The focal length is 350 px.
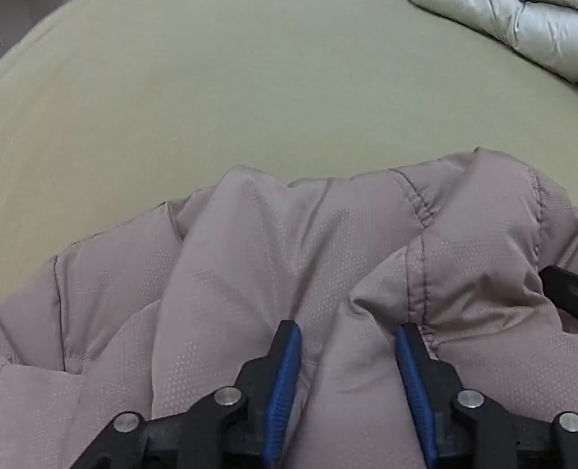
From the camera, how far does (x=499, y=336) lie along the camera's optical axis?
12.1 centimetres

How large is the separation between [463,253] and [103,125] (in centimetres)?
29.1

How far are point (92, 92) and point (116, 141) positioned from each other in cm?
11.4

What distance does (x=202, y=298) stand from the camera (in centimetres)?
13.0

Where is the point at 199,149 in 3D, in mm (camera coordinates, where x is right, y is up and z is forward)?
(-67, 61, 243)

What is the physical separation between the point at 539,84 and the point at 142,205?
546mm

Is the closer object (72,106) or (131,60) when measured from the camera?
(72,106)

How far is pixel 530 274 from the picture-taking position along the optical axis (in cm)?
12.7

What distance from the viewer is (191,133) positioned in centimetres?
25.5

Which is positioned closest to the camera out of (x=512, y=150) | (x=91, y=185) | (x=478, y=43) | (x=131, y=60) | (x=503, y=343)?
(x=503, y=343)

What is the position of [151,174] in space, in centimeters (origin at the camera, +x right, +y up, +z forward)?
(-9.6, 4.1, 22.5)

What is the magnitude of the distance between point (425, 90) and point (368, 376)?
1.053ft

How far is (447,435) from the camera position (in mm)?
69

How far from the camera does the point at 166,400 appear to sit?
0.325 feet

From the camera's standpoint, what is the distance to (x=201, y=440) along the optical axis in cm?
7.1

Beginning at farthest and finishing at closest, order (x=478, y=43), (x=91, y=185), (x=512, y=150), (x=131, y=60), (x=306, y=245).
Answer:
(x=478, y=43) > (x=131, y=60) > (x=512, y=150) > (x=91, y=185) > (x=306, y=245)

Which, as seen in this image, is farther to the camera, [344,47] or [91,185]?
[344,47]

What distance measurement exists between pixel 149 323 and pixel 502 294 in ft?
0.508

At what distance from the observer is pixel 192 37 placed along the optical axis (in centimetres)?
38.5

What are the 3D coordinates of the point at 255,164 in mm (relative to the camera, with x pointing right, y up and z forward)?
(-24, 48, 235)

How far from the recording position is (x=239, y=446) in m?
0.074

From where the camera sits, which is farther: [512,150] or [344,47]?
[344,47]

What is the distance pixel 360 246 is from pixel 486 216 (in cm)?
6.1
